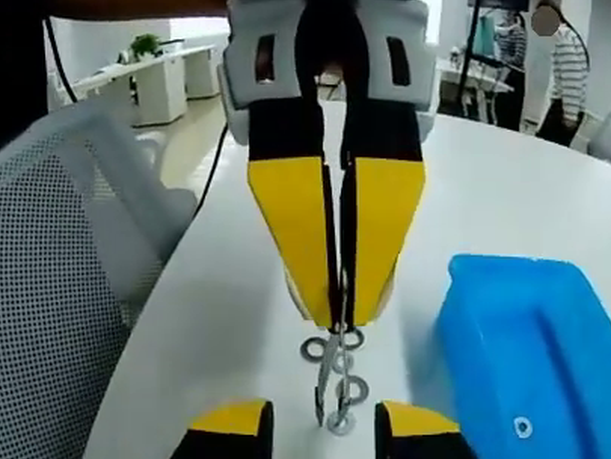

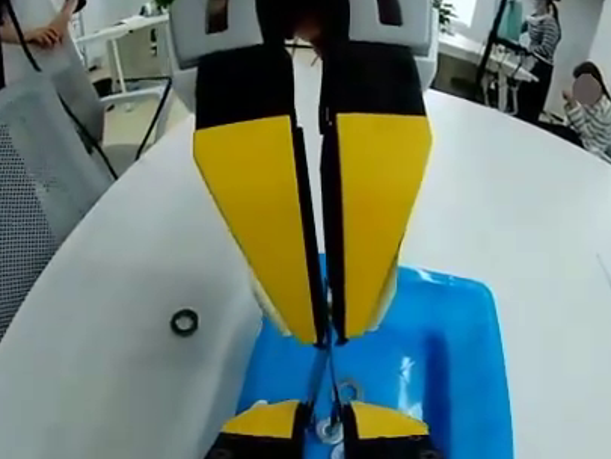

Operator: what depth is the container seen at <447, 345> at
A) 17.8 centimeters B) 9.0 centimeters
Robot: A
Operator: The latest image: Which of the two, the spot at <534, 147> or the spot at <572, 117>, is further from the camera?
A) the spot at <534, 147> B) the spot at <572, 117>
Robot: B
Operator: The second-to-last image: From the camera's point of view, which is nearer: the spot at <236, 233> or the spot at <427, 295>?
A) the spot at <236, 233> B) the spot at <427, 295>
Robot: B
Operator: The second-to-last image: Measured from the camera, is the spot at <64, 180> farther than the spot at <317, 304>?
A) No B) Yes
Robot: B
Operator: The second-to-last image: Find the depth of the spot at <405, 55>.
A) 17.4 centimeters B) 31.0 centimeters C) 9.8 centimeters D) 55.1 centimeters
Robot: C
